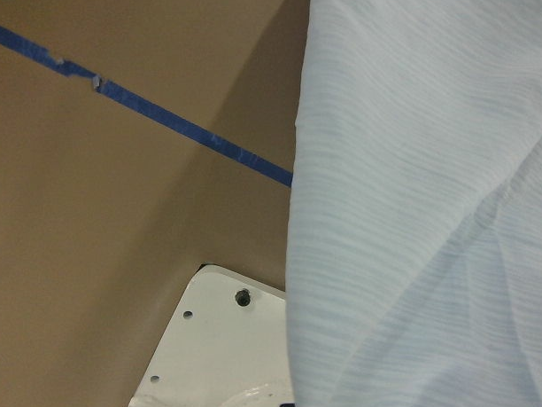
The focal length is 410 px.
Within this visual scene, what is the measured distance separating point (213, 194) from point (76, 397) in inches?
7.47

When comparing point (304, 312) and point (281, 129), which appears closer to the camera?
point (304, 312)

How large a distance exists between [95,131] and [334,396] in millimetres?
212

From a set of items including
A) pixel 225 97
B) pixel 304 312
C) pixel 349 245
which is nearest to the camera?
pixel 304 312

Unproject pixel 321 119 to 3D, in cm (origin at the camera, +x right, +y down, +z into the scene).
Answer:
(3.1, -5.1, 25.1)

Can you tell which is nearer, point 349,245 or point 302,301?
point 302,301

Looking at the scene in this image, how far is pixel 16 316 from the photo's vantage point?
290 mm

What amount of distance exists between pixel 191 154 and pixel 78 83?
0.268 feet

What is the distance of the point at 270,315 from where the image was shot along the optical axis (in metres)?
0.307

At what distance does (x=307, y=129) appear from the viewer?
0.253 m

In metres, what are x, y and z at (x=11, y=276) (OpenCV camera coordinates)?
(-0.178, 0.050, 0.282)

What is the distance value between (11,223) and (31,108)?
7.9 centimetres

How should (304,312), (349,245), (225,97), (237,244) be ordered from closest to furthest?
(304,312) < (349,245) < (225,97) < (237,244)

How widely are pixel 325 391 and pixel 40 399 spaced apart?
23.7cm

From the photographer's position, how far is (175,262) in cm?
29.5

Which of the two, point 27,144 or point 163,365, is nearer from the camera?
point 27,144

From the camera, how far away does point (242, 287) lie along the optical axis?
0.300 metres

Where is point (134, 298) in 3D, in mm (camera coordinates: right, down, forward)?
(-99, 69, 297)

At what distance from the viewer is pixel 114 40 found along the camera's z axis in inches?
10.06

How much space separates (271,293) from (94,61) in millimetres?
196

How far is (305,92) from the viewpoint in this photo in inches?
10.07

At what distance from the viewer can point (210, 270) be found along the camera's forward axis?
0.971ft

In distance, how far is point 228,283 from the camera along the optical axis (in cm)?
29.8
